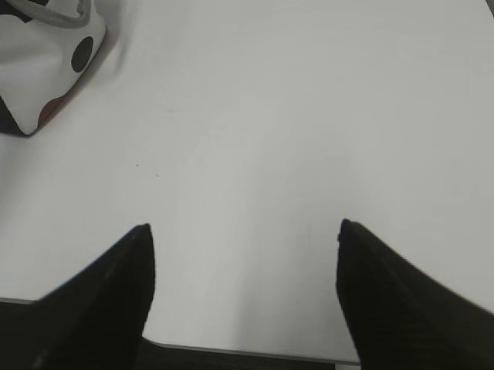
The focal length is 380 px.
From the hand camera's perspective, the grey strap is offset from the gripper centerline by 6.1 cm up.
Centering the tool tip on the grey strap calls for a sideways translation of 20.0 cm to the left.
Compared with the fingertips, the bag at 50,38 sits off to the side by 20.6 cm to the left.
